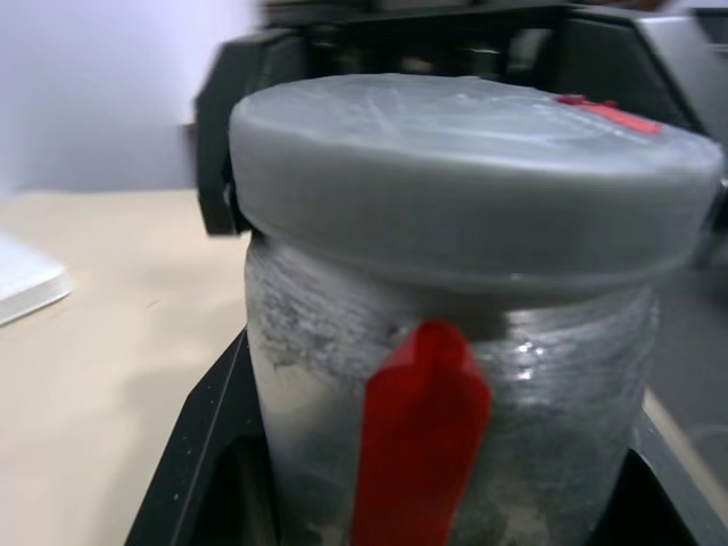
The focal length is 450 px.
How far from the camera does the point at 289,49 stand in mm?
92

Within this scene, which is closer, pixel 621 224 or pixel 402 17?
pixel 621 224

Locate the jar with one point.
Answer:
(502,387)

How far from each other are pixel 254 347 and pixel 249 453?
14mm

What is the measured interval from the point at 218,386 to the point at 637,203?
61 mm

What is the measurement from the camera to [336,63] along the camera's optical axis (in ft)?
0.322

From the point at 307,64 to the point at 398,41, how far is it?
21mm

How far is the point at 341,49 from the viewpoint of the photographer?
0.096 meters

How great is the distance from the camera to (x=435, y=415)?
0.190 feet

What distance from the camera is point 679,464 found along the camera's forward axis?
2.37 inches

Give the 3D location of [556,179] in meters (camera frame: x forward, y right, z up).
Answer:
(0.052, 0.022, 0.011)

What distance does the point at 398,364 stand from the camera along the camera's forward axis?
0.059m

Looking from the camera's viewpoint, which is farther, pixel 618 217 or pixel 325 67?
pixel 325 67

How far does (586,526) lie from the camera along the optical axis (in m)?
0.061

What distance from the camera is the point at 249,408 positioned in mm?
63

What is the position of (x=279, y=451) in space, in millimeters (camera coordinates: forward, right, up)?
(61, -11, -24)
